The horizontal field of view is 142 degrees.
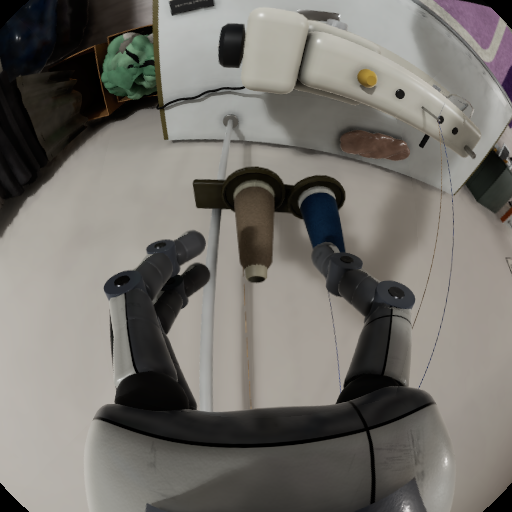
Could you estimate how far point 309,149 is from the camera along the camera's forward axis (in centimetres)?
56.2

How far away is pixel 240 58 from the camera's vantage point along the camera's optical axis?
0.19 meters

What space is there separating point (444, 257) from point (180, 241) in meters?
0.68

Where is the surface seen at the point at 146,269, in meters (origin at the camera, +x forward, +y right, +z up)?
(0.081, -0.047, -0.006)

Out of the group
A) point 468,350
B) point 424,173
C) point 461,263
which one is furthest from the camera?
point 424,173

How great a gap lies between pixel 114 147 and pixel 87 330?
55.9cm

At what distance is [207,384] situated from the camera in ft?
0.57

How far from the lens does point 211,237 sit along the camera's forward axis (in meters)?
0.26

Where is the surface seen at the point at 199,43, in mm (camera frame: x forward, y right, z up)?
(259, -121, 454)

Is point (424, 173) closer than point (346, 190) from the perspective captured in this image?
No

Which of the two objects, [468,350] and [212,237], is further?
[468,350]

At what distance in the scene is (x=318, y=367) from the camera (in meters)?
0.27

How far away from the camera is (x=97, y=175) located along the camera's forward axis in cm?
41.8

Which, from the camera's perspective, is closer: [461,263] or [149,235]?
[149,235]

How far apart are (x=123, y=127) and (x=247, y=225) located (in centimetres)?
75.9

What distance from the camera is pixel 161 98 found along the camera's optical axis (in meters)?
0.37

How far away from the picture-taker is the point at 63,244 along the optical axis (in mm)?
309

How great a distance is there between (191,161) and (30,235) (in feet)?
1.61

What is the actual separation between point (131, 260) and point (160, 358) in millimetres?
336

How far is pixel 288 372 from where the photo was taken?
0.26m

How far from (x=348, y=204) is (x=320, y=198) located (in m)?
0.27

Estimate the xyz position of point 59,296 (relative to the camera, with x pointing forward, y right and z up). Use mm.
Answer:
(258, -371, -76)

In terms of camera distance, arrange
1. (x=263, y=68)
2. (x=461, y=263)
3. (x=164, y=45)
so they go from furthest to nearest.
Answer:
1. (x=461, y=263)
2. (x=164, y=45)
3. (x=263, y=68)
